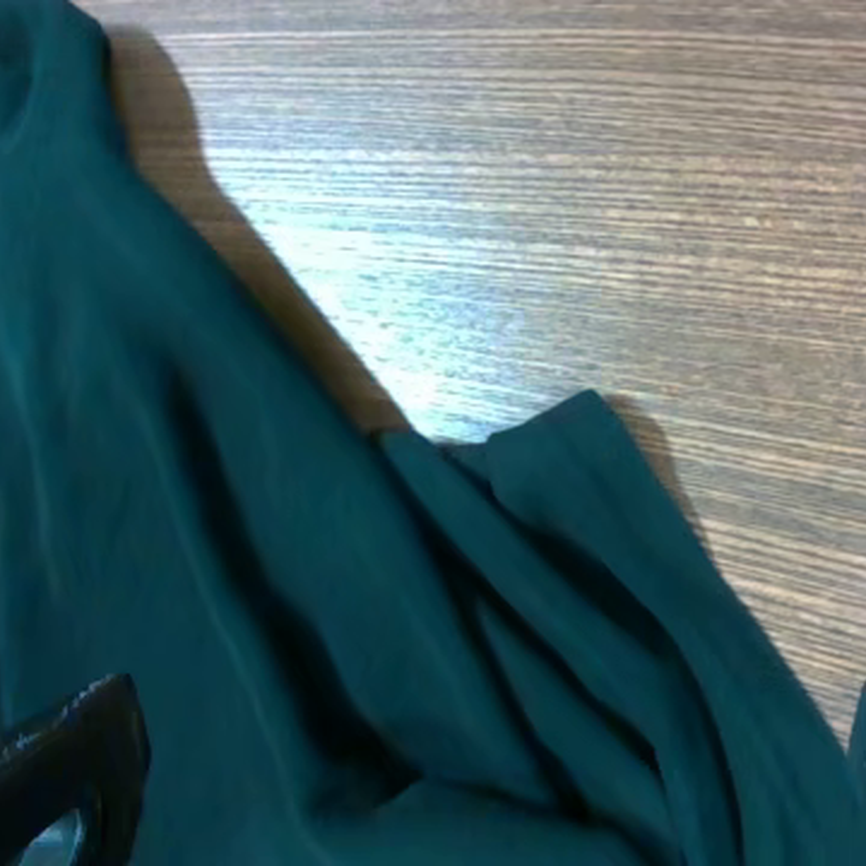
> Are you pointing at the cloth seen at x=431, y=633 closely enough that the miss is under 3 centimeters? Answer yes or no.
No.
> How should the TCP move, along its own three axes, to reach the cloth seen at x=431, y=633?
2.3 centimeters to the left; 6.6 centimeters down; 9.7 centimeters forward.
